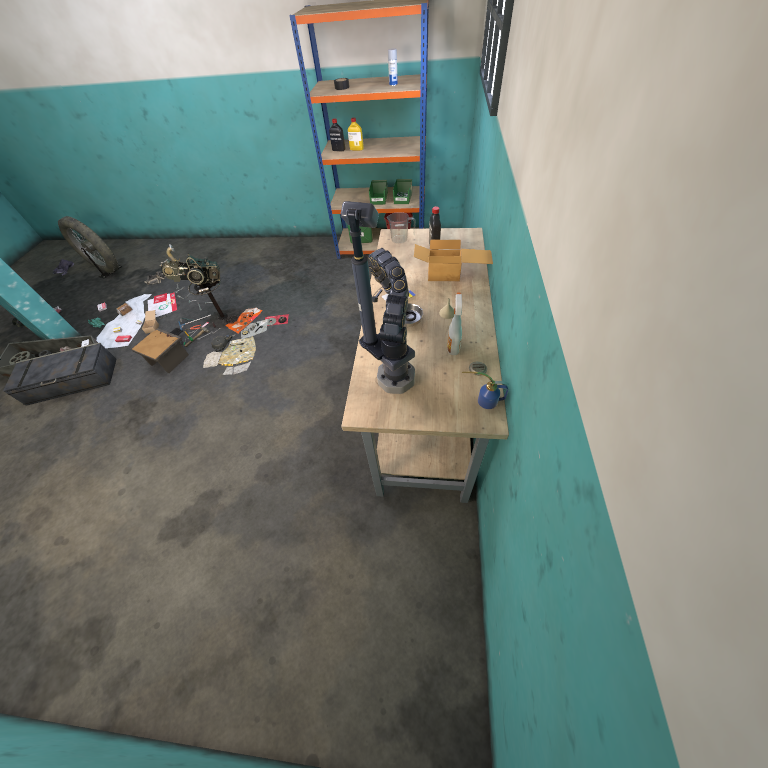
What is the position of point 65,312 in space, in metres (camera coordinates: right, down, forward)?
(-3.166, -0.711, 3.490)

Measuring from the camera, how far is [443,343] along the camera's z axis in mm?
1639

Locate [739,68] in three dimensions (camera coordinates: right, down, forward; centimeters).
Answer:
(38.4, -34.1, 37.9)

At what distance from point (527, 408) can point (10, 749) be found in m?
2.152

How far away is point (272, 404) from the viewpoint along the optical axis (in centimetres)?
261.4

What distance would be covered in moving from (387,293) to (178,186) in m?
3.386

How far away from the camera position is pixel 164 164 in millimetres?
3569

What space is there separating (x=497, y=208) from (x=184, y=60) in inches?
120.91

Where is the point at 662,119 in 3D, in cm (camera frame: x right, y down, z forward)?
(40.0, -38.0, 50.5)

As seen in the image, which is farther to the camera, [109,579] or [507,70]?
[109,579]

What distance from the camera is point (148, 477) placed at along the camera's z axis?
2.319 m

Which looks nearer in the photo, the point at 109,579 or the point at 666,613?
the point at 666,613

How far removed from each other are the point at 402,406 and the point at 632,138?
1.048 meters

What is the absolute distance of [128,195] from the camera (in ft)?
12.693

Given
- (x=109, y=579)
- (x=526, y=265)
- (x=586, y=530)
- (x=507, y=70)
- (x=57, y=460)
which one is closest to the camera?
(x=586, y=530)

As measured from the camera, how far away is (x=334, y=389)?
2659mm

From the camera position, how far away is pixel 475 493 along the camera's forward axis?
6.896 ft

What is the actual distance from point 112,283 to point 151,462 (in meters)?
2.482

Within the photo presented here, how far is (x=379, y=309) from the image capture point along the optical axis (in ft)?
5.964

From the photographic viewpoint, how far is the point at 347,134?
3199 millimetres

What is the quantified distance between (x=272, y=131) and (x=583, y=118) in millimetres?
3359

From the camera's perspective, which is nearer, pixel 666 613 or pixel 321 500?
pixel 666 613

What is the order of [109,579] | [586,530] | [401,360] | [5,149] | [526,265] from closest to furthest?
[586,530], [526,265], [401,360], [109,579], [5,149]
